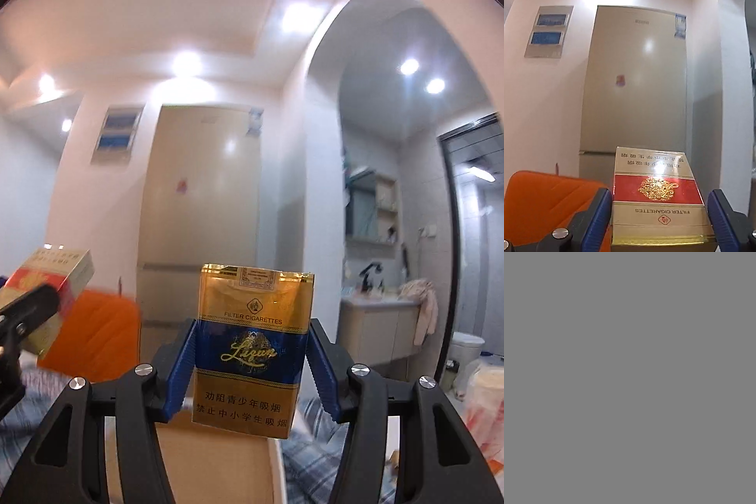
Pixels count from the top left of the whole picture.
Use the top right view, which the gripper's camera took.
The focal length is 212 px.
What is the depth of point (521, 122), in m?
1.305
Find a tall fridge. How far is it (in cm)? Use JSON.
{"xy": [637, 81], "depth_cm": 100.6}
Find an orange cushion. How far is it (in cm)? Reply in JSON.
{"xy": [546, 204], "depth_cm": 46.3}
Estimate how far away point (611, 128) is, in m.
0.964
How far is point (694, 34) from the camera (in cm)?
164.2
